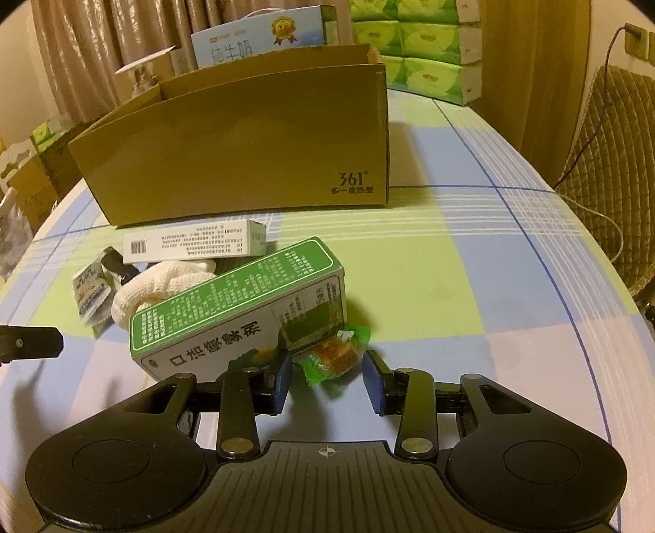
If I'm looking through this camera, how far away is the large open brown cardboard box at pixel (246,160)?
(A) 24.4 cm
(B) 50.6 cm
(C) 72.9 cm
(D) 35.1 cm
A
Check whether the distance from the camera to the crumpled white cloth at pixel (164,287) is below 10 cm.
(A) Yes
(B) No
B
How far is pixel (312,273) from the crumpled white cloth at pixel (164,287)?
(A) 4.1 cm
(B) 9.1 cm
B
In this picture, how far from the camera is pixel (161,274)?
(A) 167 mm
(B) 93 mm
A
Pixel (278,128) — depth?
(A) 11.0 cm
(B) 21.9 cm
B
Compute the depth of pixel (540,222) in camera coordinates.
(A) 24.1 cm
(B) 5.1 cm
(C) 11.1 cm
A
